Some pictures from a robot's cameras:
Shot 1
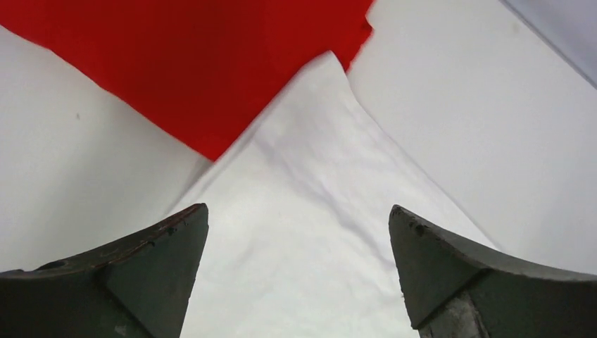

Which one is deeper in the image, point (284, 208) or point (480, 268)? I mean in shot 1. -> point (284, 208)
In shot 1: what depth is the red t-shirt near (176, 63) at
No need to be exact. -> 23 centimeters
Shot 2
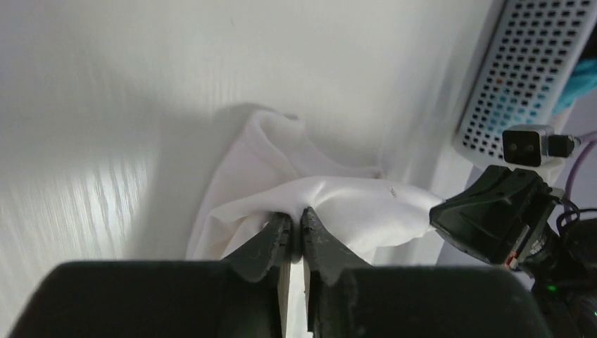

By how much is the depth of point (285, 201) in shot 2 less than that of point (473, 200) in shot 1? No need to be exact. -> 19 centimeters
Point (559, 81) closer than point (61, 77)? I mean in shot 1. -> no
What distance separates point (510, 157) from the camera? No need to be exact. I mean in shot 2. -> 35 centimeters
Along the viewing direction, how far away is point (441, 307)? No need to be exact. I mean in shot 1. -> 9 centimeters
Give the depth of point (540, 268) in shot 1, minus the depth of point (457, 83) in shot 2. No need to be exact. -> -33 centimeters
